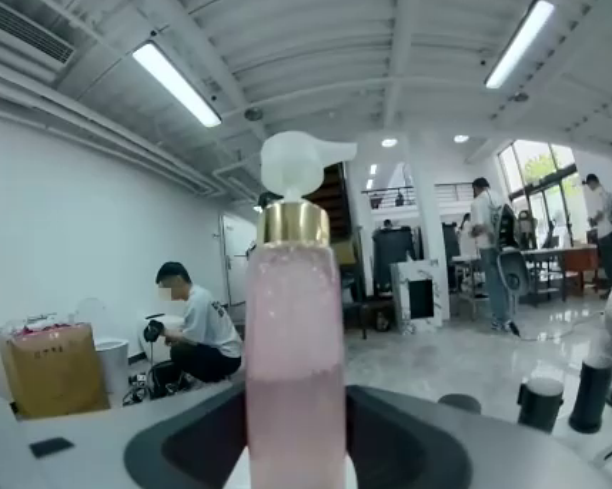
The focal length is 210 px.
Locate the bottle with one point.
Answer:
[294, 412]

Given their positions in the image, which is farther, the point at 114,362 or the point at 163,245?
the point at 163,245

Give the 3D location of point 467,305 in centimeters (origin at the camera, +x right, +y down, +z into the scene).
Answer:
(227.2, 78.4, 254.4)

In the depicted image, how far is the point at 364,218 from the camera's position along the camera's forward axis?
3.34m

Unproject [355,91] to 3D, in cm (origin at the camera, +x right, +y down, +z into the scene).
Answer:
(61.5, -191.6, 245.2)

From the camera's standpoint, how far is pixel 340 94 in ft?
8.16

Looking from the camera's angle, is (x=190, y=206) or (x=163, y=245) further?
(x=190, y=206)

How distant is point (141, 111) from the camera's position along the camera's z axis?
6.690 feet

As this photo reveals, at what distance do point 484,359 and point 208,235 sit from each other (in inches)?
175.04

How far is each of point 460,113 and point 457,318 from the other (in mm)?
2999

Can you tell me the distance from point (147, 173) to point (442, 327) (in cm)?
439.7

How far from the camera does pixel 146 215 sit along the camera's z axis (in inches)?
101.82

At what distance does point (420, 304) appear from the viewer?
218.0 cm

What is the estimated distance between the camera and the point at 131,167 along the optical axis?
7.858 feet

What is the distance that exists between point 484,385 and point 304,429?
1.63m

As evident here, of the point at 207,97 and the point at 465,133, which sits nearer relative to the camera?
the point at 207,97

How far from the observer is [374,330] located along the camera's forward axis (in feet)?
8.33

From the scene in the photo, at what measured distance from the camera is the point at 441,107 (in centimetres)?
264.0
